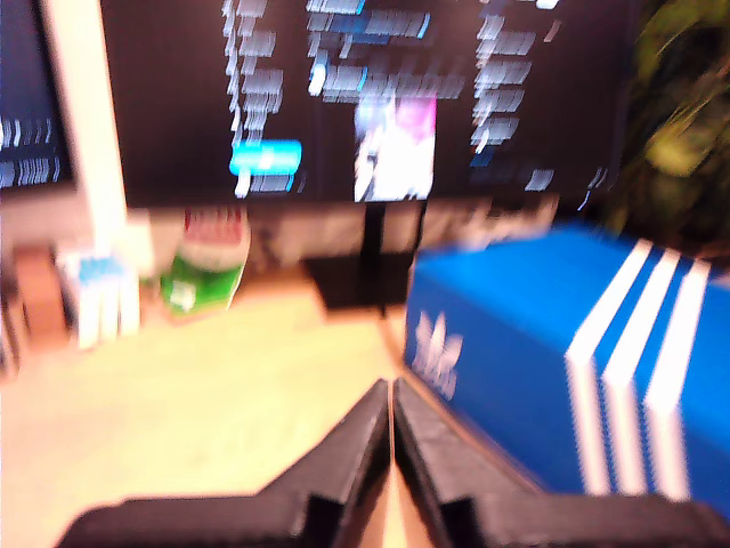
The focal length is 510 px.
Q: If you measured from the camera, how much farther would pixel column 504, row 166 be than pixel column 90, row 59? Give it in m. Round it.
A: ~0.08 m
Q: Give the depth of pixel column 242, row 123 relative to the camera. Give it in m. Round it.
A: ~0.48 m
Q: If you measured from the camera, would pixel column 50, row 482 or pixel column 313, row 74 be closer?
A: Pixel column 50, row 482
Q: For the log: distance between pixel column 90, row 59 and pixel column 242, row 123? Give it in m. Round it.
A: ~0.16 m
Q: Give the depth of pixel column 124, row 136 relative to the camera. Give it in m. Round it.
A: ~0.45 m
